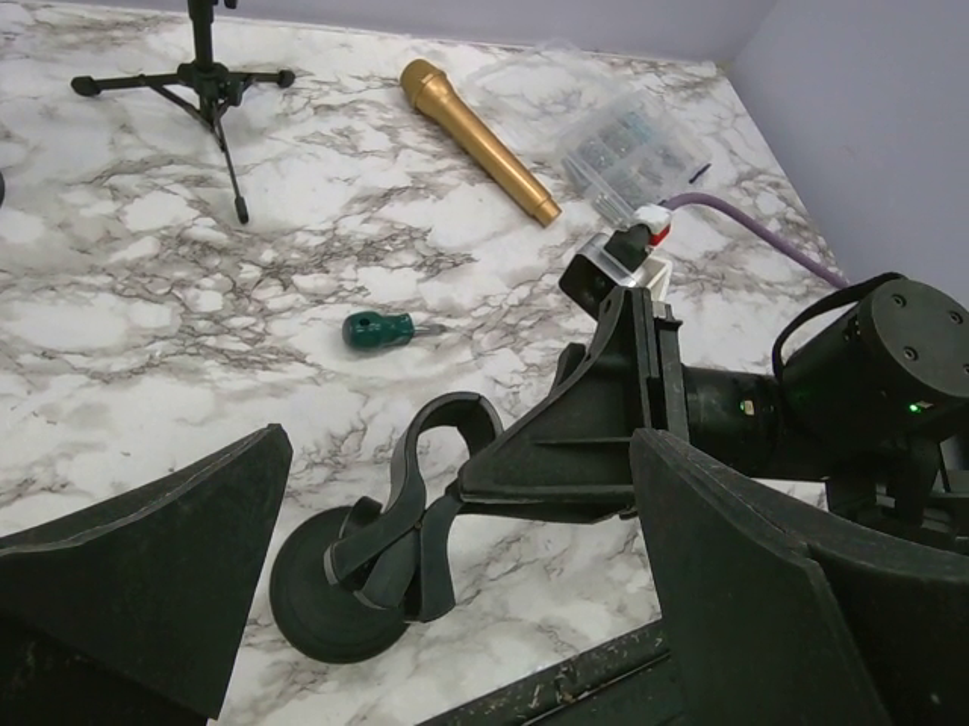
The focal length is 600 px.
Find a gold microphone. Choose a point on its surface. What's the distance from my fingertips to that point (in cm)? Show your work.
Where the fingertips would meet: at (463, 445), depth: about 14.9 cm
Gold microphone: at (426, 83), depth: about 63.8 cm
Forward = object depth - fingertip depth = 63.8 - 14.9 = 48.9 cm
Right of the fingertips: about -6.1 cm
Down from the fingertips: about -32.9 cm
Total distance = sqrt(forward^2 + right^2 + down^2) = sqrt(48.9^2 + (-6.1)^2 + (-32.9)^2) = 59.3 cm
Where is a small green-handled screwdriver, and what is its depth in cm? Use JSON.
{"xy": [368, 331], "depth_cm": 49.8}
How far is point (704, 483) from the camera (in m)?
0.104
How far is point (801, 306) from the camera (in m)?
0.762
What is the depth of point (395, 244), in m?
0.584
